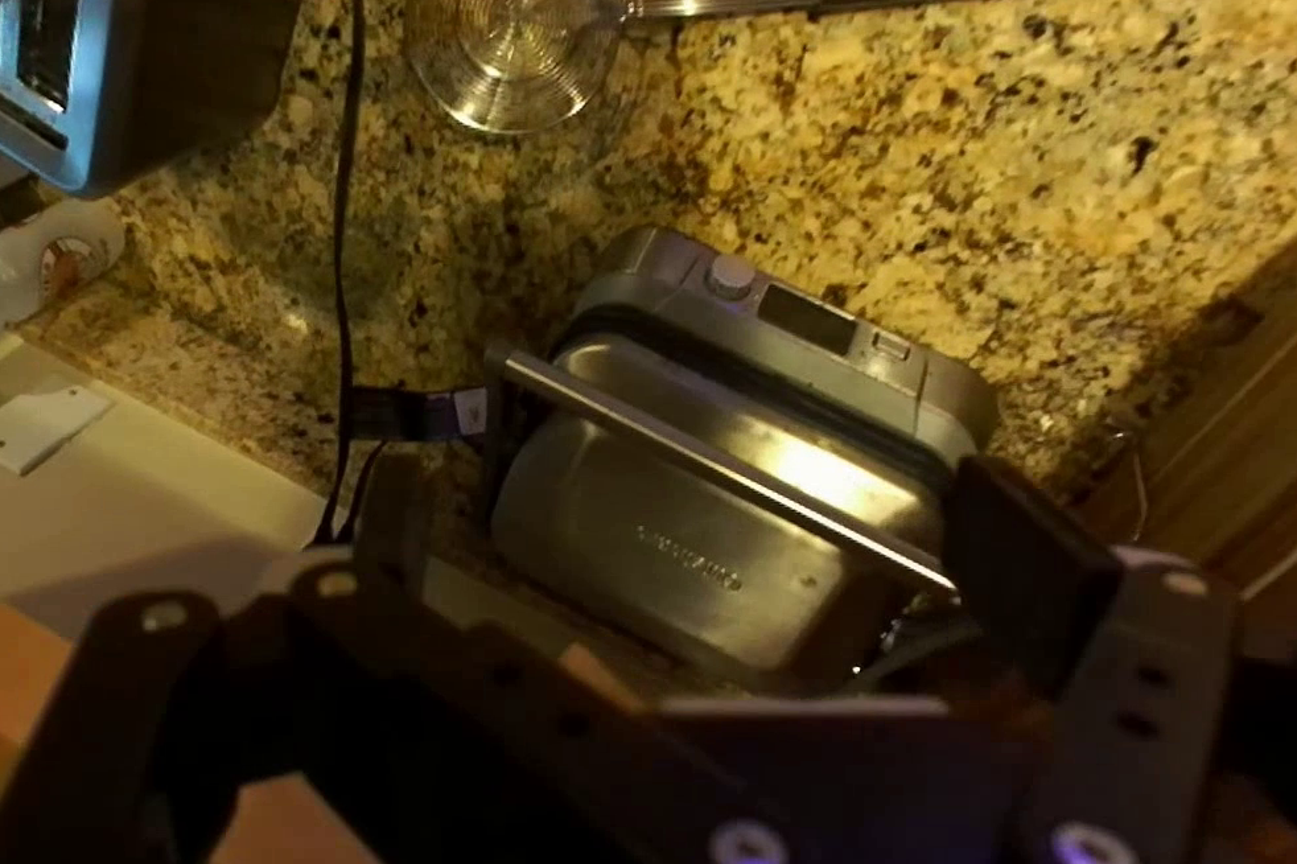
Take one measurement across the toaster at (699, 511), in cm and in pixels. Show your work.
Physical size ~ 27.7 cm
Edge pixels: (640, 637), (802, 293)
Size in pixels = sqrt((802 - 640)**2 + (637 - 293)**2) = 380 px
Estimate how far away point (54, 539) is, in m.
0.78
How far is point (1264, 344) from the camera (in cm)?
55.5
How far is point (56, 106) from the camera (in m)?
0.63
